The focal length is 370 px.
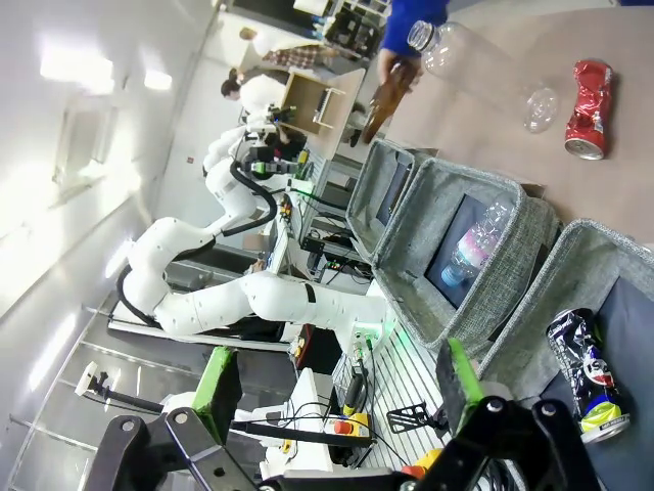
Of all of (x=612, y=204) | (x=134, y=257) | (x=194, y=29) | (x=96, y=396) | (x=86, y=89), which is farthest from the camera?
(x=194, y=29)

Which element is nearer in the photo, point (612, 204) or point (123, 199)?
point (612, 204)

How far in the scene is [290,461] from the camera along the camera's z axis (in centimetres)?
112.5

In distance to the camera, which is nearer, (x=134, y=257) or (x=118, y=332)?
(x=134, y=257)

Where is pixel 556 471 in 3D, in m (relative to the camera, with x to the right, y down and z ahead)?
(0.058, 0.055, 0.070)

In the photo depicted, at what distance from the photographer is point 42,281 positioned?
7.582 ft

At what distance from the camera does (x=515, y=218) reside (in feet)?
1.19

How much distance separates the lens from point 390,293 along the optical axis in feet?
1.86

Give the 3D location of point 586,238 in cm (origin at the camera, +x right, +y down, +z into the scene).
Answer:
(25.1, -1.3, 30.0)

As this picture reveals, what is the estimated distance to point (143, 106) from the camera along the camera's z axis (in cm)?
340.1

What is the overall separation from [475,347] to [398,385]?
0.52m

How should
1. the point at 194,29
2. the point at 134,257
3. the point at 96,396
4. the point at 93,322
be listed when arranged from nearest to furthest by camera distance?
1. the point at 96,396
2. the point at 134,257
3. the point at 93,322
4. the point at 194,29

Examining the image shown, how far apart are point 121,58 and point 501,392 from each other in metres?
3.57

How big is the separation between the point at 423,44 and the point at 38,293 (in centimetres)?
307.1

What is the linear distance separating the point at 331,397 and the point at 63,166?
2.57 metres

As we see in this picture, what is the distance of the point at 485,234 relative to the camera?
476 mm

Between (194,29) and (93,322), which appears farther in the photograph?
(194,29)

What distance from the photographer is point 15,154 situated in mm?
1669

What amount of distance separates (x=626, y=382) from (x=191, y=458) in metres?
0.37

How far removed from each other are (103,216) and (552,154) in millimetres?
3743

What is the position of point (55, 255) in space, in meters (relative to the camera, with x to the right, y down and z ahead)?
(-2.192, 0.022, 2.446)

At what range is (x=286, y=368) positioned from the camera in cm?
387.2

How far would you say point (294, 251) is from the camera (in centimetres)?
286.9
